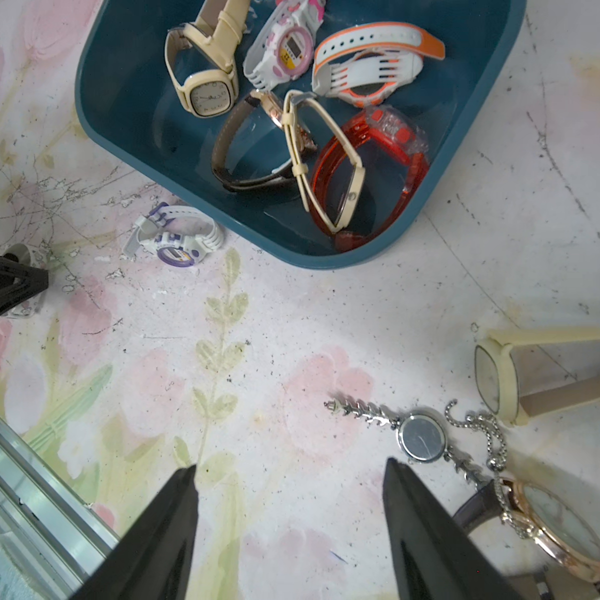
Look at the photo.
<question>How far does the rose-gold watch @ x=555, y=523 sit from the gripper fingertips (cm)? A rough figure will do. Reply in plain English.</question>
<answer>Measured at the fingertips, my distance to the rose-gold watch @ x=555, y=523 is 14 cm.</answer>
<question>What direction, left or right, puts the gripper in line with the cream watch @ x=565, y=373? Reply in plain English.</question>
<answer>The side of the gripper that the cream watch @ x=565, y=373 is on is the right.</answer>
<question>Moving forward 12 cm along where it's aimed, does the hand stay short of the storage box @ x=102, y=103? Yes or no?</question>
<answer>Yes</answer>
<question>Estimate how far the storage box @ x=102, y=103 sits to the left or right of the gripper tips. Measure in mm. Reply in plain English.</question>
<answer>The horizontal offset in the image from the tool tip to the storage box @ x=102, y=103 is 133 mm to the left.</answer>
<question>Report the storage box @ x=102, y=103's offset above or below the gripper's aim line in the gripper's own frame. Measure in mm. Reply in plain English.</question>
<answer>In the gripper's frame, the vertical correction needed to align with the storage box @ x=102, y=103 is 94 mm up.</answer>
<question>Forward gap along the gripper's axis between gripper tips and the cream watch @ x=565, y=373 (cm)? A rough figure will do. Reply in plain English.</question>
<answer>To be level with the cream watch @ x=565, y=373, the gripper must still advance 8 cm.</answer>
